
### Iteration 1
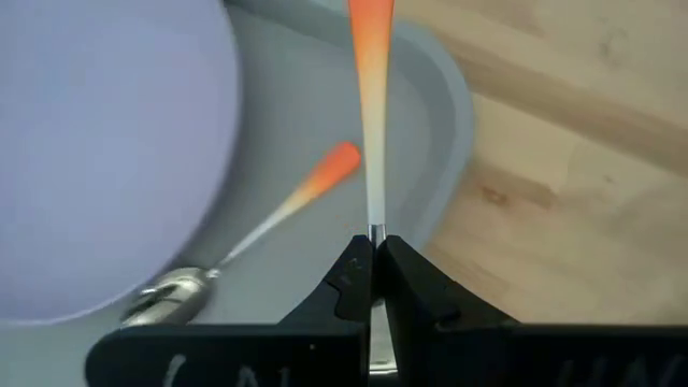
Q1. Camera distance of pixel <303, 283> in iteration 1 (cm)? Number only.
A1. 21.7


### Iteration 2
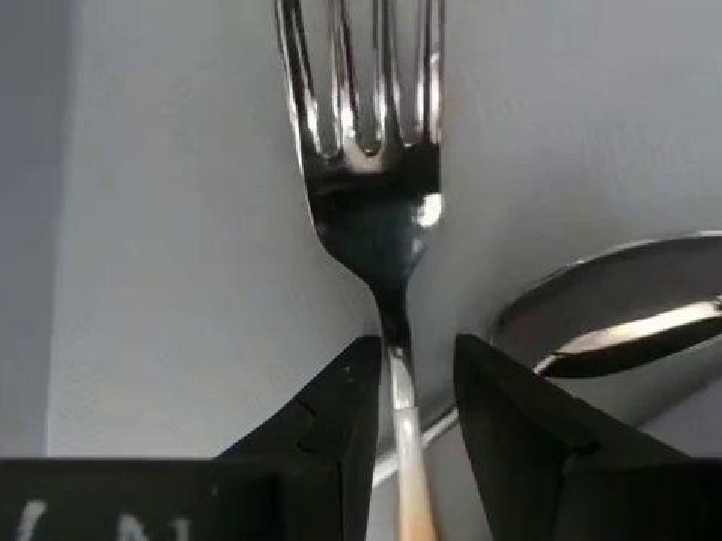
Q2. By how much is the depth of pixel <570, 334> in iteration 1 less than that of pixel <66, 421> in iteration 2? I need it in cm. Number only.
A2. 7.6


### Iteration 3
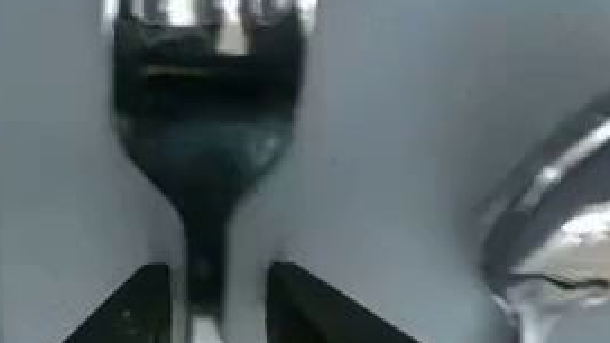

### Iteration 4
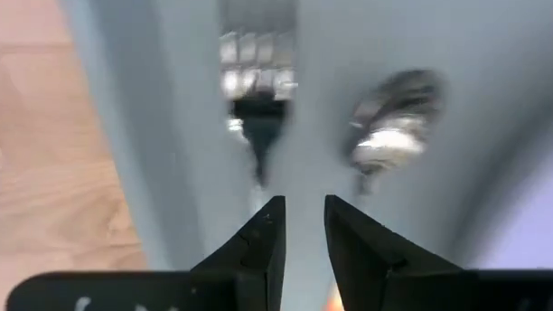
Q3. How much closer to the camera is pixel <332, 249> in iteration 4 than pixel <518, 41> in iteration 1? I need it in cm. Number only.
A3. 12.3

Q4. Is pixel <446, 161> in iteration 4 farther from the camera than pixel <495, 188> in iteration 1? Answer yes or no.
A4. no

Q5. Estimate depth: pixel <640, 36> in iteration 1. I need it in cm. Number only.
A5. 20.4

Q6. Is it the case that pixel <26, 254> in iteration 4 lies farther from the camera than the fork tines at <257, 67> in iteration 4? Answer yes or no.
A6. yes

